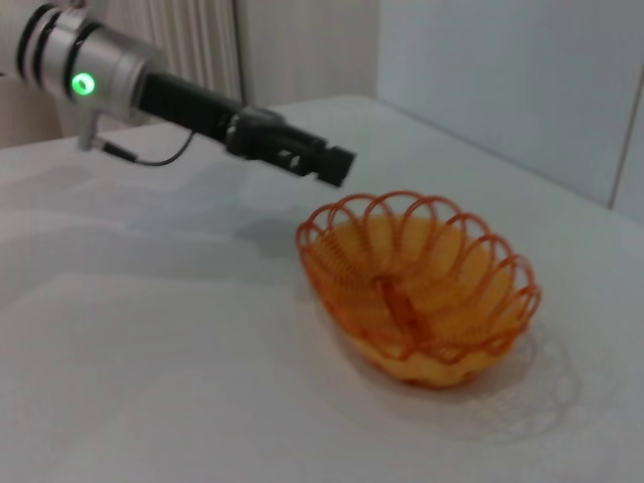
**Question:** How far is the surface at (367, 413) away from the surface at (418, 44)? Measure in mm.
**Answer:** Approximately 517 mm

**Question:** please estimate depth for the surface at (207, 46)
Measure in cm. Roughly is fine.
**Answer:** Approximately 189 cm

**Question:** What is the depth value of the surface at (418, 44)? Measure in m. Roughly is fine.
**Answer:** Approximately 0.71 m

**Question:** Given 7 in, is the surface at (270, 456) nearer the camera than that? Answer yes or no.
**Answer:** No

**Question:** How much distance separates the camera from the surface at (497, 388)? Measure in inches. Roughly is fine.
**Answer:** Approximately 13 in

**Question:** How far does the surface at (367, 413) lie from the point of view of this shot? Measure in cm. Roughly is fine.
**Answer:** Approximately 31 cm

